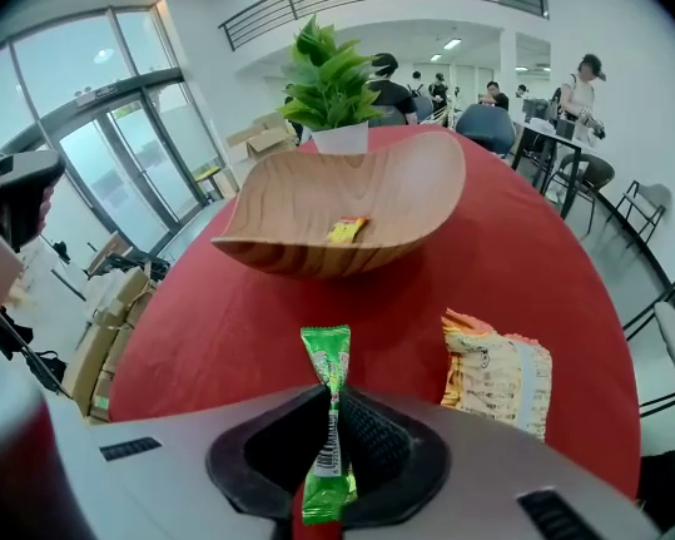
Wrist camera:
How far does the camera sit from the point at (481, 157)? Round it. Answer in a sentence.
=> The distance from the camera to the point at (481, 157) is 36 cm.
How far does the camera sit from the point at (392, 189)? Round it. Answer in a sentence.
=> The distance from the camera to the point at (392, 189) is 23 cm.
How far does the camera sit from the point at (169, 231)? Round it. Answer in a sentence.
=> The distance from the camera to the point at (169, 231) is 251 cm.
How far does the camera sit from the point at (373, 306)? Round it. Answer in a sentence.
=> The distance from the camera to the point at (373, 306) is 16 cm.
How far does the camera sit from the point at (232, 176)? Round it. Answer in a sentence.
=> The distance from the camera to the point at (232, 176) is 281 cm.
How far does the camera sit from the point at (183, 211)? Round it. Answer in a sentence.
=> The distance from the camera to the point at (183, 211) is 273 cm.
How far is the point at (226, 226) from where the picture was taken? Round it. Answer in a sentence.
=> The scene depth at the point at (226, 226) is 35 cm.
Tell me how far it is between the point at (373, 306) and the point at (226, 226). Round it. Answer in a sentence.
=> The straight-line distance between the point at (373, 306) and the point at (226, 226) is 34 cm.
